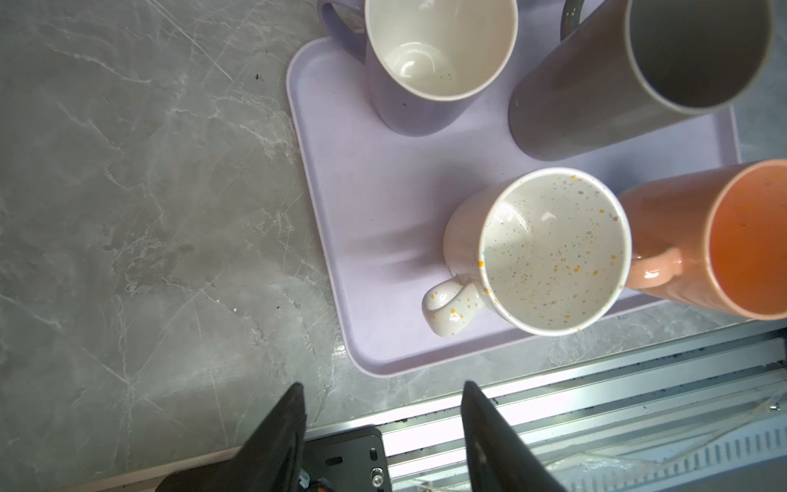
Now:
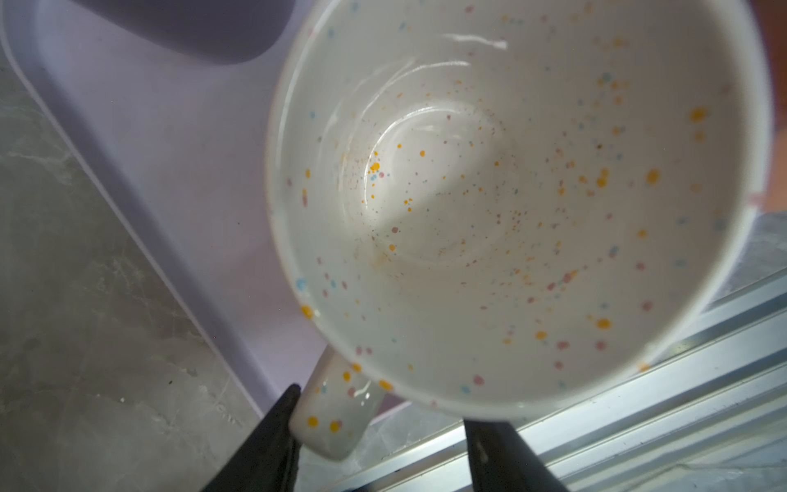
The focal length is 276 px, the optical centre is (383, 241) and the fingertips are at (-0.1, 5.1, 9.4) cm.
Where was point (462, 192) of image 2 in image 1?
[501, 252]
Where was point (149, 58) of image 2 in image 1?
[358, 114]
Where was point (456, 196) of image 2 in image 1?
[497, 253]
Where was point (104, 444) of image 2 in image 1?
[203, 340]
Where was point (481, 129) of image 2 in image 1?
[521, 225]
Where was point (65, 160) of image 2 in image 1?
[276, 143]
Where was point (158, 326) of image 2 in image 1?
[287, 266]
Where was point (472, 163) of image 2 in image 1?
[510, 240]
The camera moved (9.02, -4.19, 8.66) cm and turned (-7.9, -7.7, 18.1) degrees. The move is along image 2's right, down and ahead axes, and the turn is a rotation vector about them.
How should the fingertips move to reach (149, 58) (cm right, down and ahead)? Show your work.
Match in image 1: (358, 114)
Lens distortion: small
With the camera's turn undone = (358, 114) rotated by (7.9, 7.7, -18.1) degrees = (347, 77)
Disparity in x = 347 - 149 = 198 px
Pixels from centre = 347 - 383 = -36 px
Depth = (focal length × move right - pixels from centre × move ahead) / disparity = (276 × 9.02 - (-36) × 8.66) / 198 = (2489.52 - (-311.76)) / 198 = 2801.28 / 198 = 14.1 cm
Right of the camera ≈ -12.0 cm
Down from the camera ≈ -8.7 cm
Offset = (right, down, depth) - fingertips = (-12.0, -8.7, 14.1) - (-0.1, 5.1, 9.4) = (-11.9, -13.8, 4.7) cm
If I closed now, would that point be between the fingertips? no
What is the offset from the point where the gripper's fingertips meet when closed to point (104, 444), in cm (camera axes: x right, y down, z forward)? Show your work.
Match in image 1: (203, 340)
Lens distortion: small
With the camera's turn undone = (203, 340) rotated by (7.9, 7.7, -18.1) degrees = (287, 334)
Disparity in x = 287 - 104 = 183 px
Pixels from centre = 287 - 383 = -96 px
Depth = (focal length × move right - pixels from centre × move ahead) / disparity = (276 × 9.02 - (-96) × 8.66) / 183 = (2489.52 - (-831.36)) / 183 = 3320.88 / 183 = 18.1 cm
Right of the camera ≈ -18.3 cm
Down from the camera ≈ 12.5 cm
Offset = (right, down, depth) - fingertips = (-18.3, 12.5, 18.1) - (-0.1, 5.1, 9.4) = (-18.2, 7.4, 8.7) cm
If I closed now, would that point be between the fingertips? no
